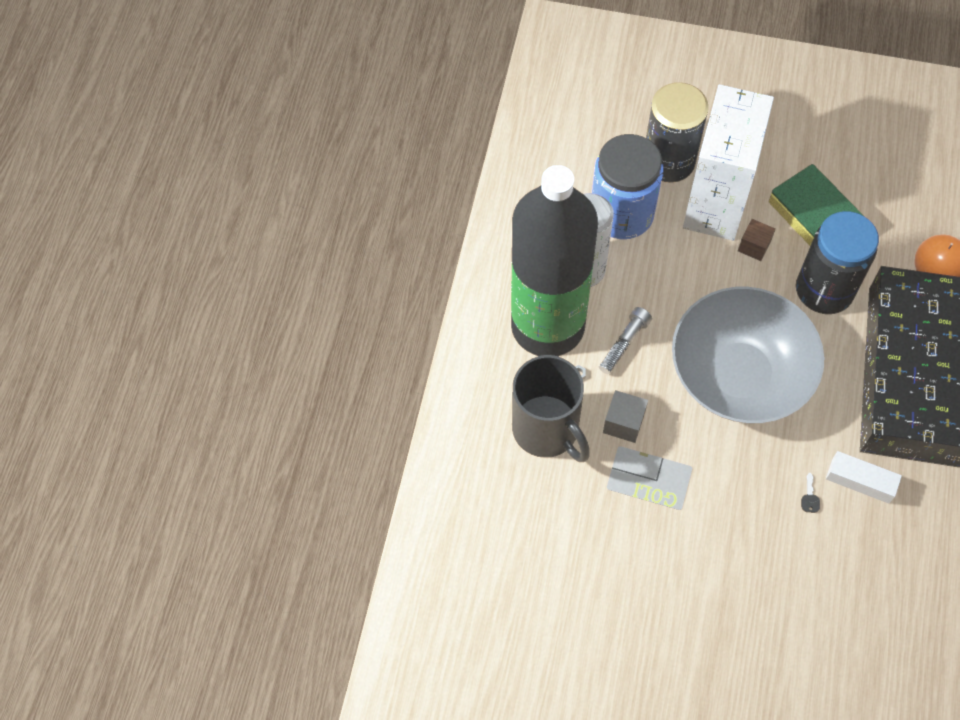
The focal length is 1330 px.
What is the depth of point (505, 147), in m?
1.672
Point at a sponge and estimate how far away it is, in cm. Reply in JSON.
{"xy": [808, 201], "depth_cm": 159.9}
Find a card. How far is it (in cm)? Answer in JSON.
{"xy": [649, 478], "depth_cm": 148.1}
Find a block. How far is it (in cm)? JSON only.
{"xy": [863, 477], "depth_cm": 145.3}
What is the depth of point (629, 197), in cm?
152.1
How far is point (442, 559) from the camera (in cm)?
144.6
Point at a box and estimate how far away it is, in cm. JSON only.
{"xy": [727, 162], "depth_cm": 147.2}
